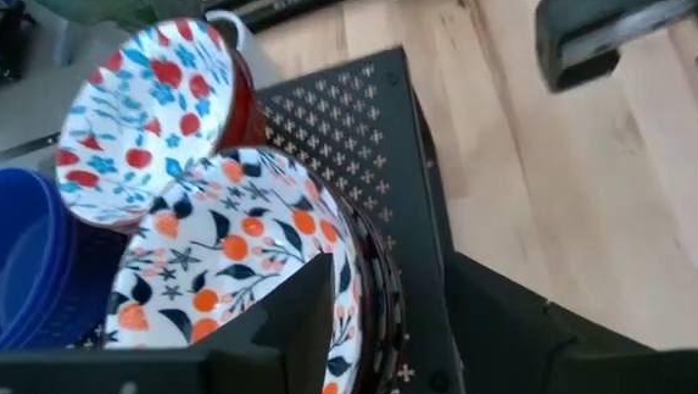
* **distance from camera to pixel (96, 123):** 234mm.
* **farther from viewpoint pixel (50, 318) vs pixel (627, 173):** Pixel (627, 173).
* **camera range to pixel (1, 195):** 260mm.
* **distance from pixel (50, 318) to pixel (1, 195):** 105mm.
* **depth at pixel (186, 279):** 177mm.
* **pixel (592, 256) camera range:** 288mm.
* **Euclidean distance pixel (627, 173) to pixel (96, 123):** 370mm.
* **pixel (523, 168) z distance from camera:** 328mm.
